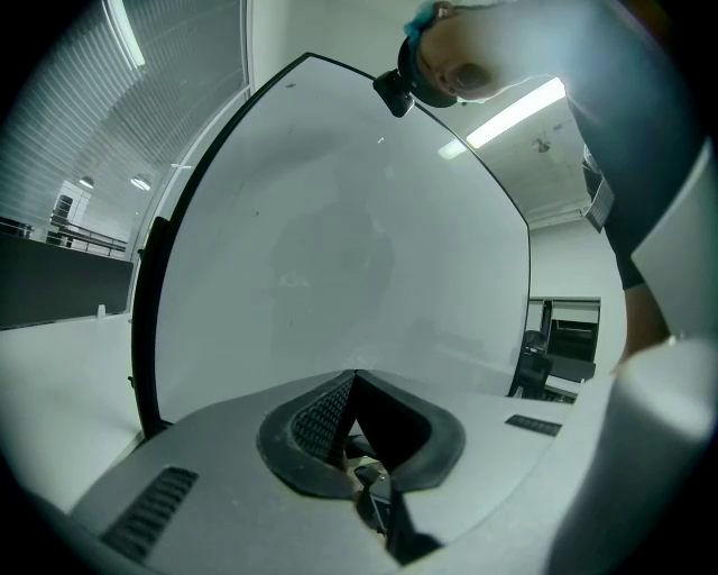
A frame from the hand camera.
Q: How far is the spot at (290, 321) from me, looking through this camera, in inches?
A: 8 inches
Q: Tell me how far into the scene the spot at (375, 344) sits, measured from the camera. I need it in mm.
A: 246 millimeters
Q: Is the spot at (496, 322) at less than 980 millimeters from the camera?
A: yes
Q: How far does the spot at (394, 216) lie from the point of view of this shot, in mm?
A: 259 millimeters
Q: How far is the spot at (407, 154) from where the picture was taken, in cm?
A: 28 centimeters
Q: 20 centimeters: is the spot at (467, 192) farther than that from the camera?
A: yes
